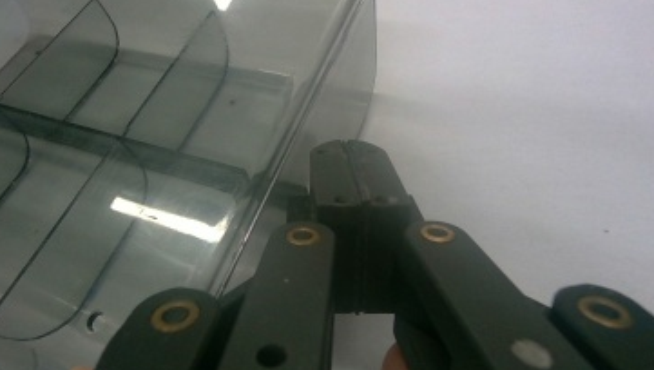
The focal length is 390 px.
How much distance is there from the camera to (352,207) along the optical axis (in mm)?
79

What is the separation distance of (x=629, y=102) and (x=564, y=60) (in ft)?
0.084

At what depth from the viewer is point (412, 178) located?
0.127 meters

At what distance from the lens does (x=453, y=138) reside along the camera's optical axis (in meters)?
0.133

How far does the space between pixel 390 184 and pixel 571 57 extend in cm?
10.3

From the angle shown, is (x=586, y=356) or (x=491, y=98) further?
(x=491, y=98)

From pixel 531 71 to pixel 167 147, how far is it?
0.137 m

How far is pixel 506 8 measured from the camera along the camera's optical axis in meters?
0.160

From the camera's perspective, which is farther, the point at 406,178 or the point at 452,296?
the point at 406,178

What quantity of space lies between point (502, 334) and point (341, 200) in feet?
0.130

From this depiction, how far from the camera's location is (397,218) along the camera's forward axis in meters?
0.080

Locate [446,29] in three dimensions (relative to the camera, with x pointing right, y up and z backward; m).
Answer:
(0.048, 0.062, -0.158)

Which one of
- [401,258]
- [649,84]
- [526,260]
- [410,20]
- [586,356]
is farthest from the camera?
[410,20]

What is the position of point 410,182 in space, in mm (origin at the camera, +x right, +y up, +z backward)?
(27, 1, -127)

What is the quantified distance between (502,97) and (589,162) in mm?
35

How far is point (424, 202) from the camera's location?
0.123 meters

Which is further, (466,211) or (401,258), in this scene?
(466,211)

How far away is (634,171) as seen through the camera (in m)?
0.118

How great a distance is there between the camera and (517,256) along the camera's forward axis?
0.111m

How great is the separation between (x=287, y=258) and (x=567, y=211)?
0.296 feet

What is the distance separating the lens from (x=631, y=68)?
13.6 cm

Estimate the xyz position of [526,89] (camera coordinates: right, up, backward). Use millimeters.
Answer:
(69, 33, -138)

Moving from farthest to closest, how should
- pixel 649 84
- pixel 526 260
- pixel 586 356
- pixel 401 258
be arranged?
pixel 649 84 > pixel 526 260 > pixel 401 258 > pixel 586 356
